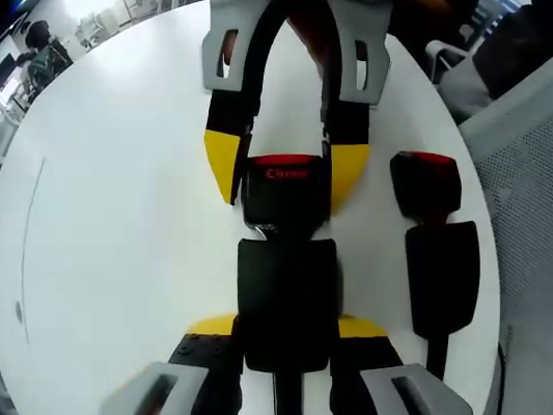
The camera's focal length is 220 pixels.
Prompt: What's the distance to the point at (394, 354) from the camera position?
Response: 5.9cm.

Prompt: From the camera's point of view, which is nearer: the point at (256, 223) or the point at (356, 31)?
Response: The point at (356, 31).

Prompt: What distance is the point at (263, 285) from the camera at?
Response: 9.9cm.

